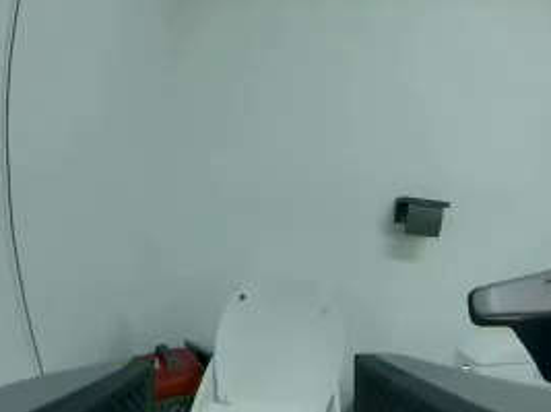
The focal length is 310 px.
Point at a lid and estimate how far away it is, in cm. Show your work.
Location: (281, 330)
Opposite edges: (219, 333), (341, 351)
Apparent span = √((341 - 219)² + (351 - 333)²) = 123 px
Actual span ≈ 37.2 cm
Distance from the camera = focal length × actual span / apparent span = 310 × 37.2 / 123 = 93.8 cm
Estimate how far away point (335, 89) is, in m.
1.22
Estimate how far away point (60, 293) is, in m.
0.87
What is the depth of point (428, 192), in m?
1.15
